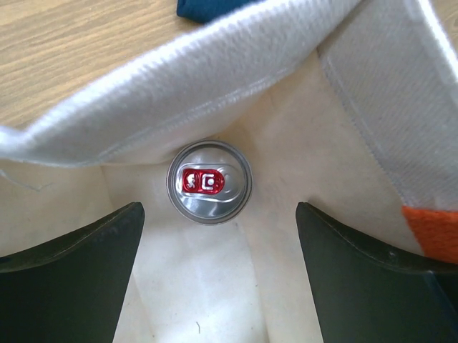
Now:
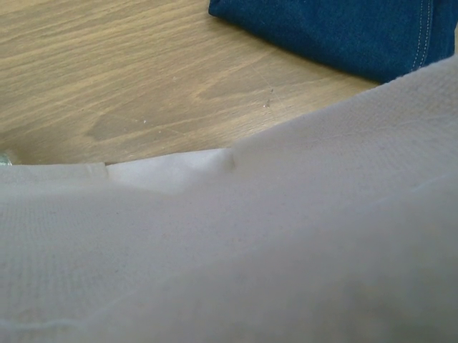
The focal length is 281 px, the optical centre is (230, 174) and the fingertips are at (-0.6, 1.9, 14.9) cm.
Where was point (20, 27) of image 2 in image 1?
[10, 38]
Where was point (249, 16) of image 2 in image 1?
[211, 15]
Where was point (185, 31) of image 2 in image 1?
[158, 32]
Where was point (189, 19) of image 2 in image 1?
[161, 21]
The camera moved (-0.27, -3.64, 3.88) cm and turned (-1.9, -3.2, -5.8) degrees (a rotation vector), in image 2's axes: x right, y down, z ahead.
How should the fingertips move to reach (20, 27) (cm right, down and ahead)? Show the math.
In image 1: (10, 38)
Lens distortion: small
Corrected for the turn = (10, 38) rotated by (1.9, 3.2, 5.8) degrees = (45, 12)
Shift in x = 45 − 20 = 25 px
Pixels from centre = 45 − 230 = -185 px
Depth = (focal length × move right − pixels from centre × move ahead) / shift = (281 × (-0.27) − (-185) × 3.88) / 25 = (-75.87 − (-717.8)) / 25 = 641.93 / 25 = 25.7 cm
Right of the camera ≈ -19.5 cm
Down from the camera ≈ -13.7 cm
From the fingertips = (right, down, depth) − fingertips = (-19.5, -13.7, 25.7) − (-0.6, 1.9, 14.9) = (-18.9, -15.6, 10.8) cm
Between the fingers? no
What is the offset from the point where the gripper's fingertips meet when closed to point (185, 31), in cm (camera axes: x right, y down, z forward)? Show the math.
In image 1: (158, 32)
Lens distortion: small
Corrected for the turn = (158, 32) rotated by (1.9, 3.2, 5.8) degrees = (189, 16)
Shift in y = 16 − 31 = -15 px
Pixels from centre = 16 − 174 = -158 px
Depth = (focal length × move down − pixels from centre × move ahead) / shift = (281 × (-3.64) − (-158) × 3.88) / (-15) = (-1022.84 − (-613.04)) / (-15) = -409.8 / (-15) = 27.3 cm
Right of the camera = (x − centre x) × depth / focal length = (185 − 230) × 27.3 / 281 = -4.4 cm
Down from the camera = (y − centre y) × depth / focal length = (31 − 174) × 27.3 / 281 = -13.9 cm
From the fingertips = (right, down, depth) − fingertips = (-4.4, -13.9, 27.3) − (-0.6, 1.9, 14.9) = (-3.8, -15.8, 12.4) cm
Between the fingers? no
